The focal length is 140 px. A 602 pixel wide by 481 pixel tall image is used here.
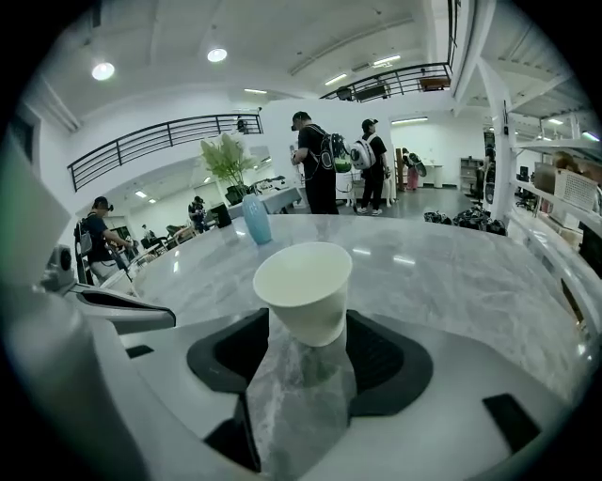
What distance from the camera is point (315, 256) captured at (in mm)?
107

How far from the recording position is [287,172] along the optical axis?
4.161 m

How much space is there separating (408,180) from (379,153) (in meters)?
2.630

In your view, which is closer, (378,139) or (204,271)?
(204,271)

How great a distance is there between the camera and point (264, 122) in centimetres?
386.2

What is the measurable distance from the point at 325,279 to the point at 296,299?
0.073 ft

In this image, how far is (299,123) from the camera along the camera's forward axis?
1304 millimetres

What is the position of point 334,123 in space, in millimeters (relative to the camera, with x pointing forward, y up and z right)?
(2726, 2812, 712)

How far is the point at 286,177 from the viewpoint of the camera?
13.973ft

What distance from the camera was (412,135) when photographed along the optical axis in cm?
313.4

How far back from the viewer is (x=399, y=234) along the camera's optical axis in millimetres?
244

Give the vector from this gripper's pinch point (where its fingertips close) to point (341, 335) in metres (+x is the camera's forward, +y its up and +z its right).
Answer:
(0.008, -0.033, 0.042)

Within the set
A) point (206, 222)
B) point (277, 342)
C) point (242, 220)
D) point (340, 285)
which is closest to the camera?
point (340, 285)

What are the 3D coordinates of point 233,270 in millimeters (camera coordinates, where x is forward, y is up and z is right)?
(268, -55, -142)

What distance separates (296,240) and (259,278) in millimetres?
231

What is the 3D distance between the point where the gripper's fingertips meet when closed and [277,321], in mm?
56

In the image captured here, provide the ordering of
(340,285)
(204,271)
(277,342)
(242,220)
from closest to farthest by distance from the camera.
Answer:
1. (340,285)
2. (277,342)
3. (204,271)
4. (242,220)

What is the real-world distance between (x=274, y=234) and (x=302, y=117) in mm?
1618

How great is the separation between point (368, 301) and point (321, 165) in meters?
1.430

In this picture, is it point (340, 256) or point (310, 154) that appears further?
point (310, 154)

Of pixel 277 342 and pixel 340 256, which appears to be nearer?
pixel 340 256

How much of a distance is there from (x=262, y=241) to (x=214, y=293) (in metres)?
0.172

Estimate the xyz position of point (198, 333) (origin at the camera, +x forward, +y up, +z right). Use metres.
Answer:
(0.139, -0.117, -0.136)

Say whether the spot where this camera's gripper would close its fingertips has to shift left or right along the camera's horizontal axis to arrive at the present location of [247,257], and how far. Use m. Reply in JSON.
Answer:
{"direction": "left", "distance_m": 0.119}

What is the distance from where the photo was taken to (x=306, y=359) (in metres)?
0.102

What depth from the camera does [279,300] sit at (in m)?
0.081

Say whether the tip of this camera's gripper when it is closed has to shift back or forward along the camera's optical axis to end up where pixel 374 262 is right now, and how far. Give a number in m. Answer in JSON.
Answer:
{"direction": "forward", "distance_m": 0.089}
